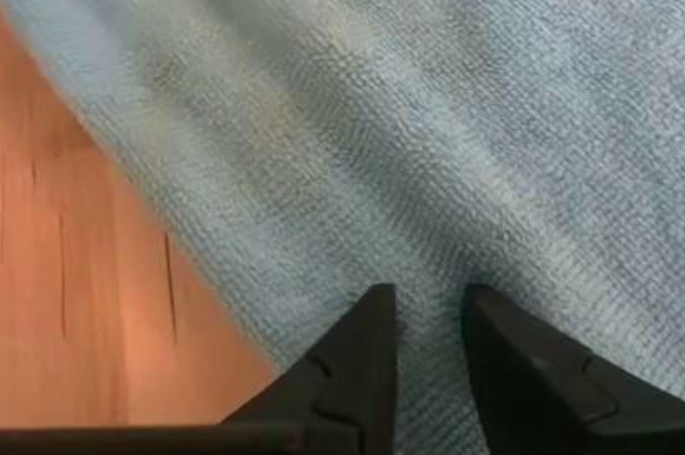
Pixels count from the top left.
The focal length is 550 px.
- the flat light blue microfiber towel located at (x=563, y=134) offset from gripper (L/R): right: 2.4cm
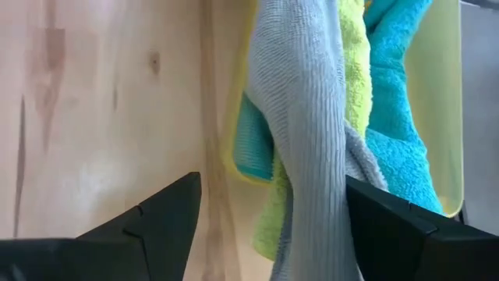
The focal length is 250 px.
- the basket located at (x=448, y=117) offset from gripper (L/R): right: 16.1cm
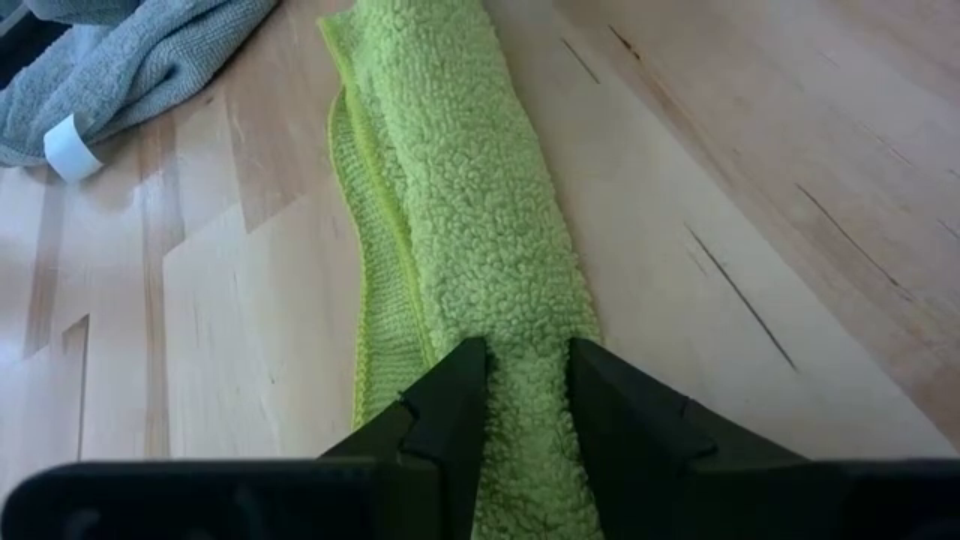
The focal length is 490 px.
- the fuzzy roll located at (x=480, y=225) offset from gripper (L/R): left: 1.1cm
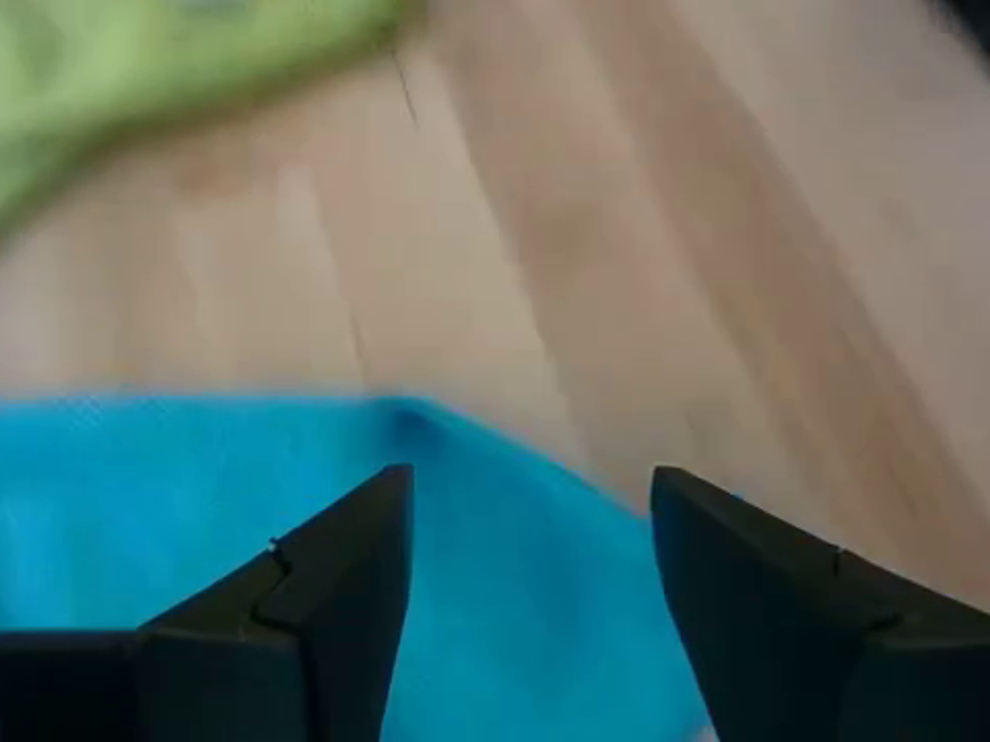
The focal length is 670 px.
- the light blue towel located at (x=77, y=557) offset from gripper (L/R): left: 10.8cm
